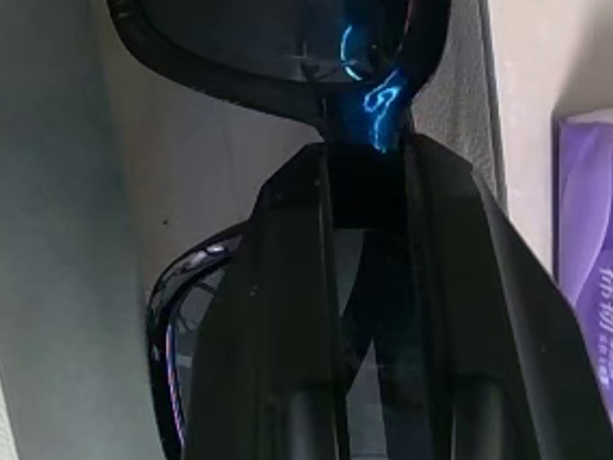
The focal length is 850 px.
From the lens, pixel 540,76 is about 246 millimetres away.
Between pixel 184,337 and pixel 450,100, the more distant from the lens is pixel 450,100.
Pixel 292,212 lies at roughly 110 millimetres from the camera.
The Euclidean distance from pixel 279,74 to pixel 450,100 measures 46 millimetres.
